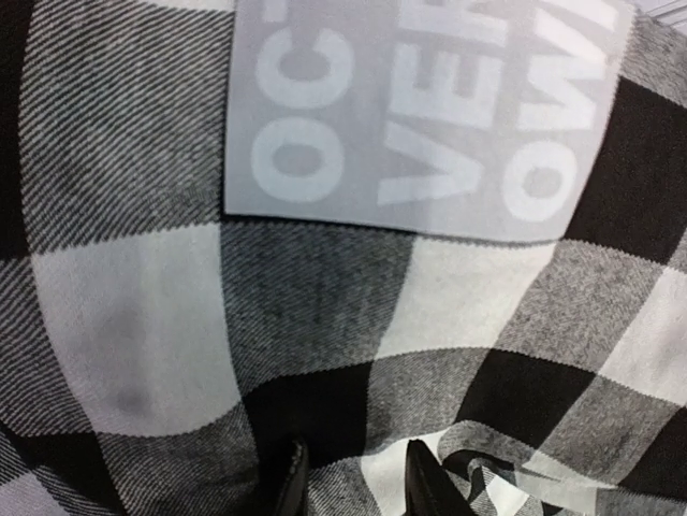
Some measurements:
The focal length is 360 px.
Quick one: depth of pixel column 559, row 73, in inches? 2.1 inches.
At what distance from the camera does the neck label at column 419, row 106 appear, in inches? 2.1 inches.
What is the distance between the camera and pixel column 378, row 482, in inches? 4.0 inches.
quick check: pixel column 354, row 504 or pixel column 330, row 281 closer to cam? Pixel column 330, row 281.
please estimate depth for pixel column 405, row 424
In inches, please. 3.7 inches.
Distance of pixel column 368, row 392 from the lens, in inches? 3.3 inches.
